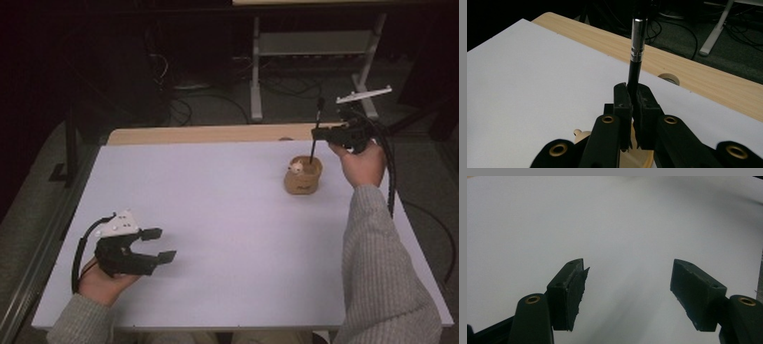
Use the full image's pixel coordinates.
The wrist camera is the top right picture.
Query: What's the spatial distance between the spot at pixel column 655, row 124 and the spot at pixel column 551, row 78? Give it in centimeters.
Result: Roughly 32.2 cm
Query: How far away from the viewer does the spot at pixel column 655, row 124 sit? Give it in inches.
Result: Roughly 3.1 in
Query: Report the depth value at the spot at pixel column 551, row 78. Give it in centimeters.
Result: Roughly 35.1 cm
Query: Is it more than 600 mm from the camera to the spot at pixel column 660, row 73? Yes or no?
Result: No
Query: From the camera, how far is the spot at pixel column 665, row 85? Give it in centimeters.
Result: Roughly 29.1 cm
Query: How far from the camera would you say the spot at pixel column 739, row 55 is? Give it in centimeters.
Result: Roughly 113.1 cm
